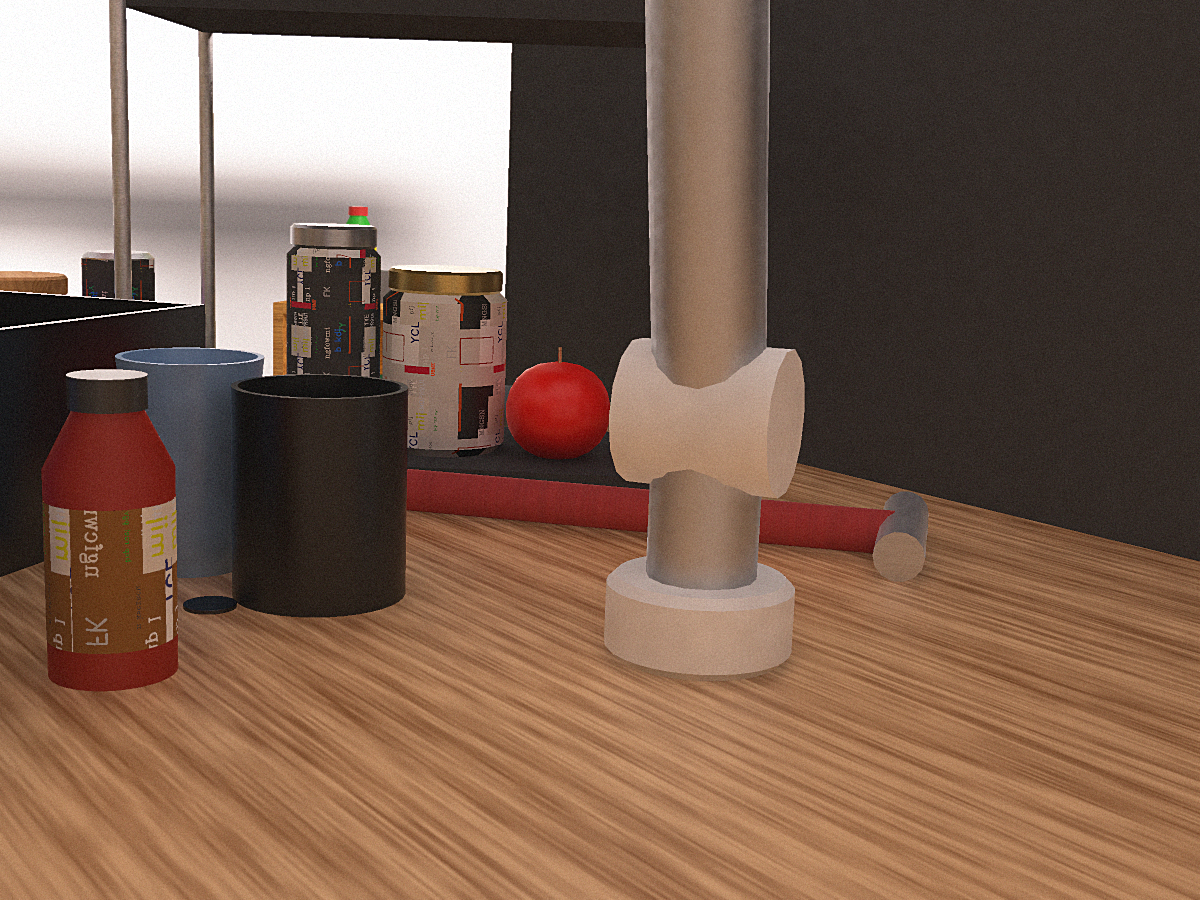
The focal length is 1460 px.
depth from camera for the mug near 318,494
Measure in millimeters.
655mm

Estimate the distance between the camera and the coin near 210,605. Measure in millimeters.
671mm

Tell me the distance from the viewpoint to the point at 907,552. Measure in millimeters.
761mm

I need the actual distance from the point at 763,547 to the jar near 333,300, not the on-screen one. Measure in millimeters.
338mm

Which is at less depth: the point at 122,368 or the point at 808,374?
The point at 122,368

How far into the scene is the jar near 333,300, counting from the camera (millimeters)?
964mm

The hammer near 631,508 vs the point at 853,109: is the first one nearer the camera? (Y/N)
Y

